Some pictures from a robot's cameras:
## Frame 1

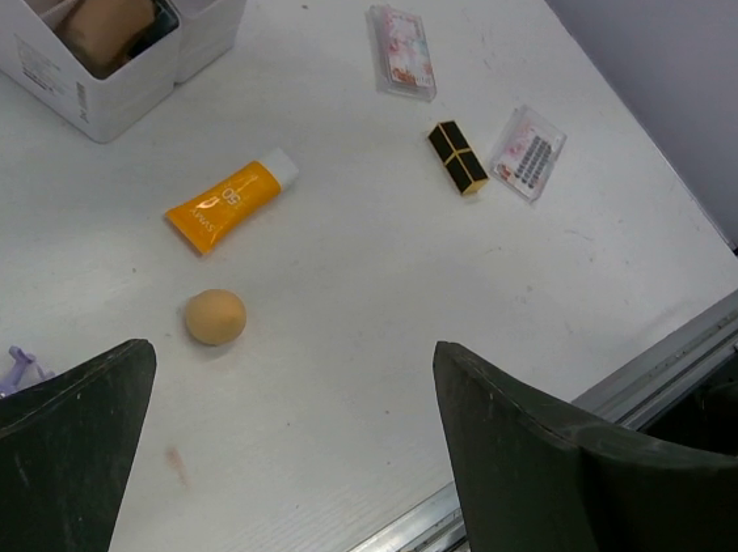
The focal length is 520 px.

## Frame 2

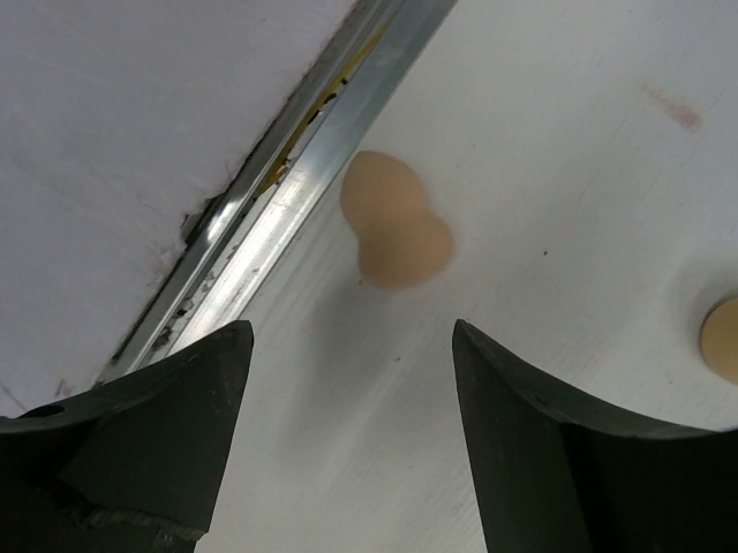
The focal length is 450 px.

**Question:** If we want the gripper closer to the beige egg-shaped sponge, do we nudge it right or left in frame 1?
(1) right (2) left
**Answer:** (2) left

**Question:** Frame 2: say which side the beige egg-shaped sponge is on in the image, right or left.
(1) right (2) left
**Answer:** (1) right

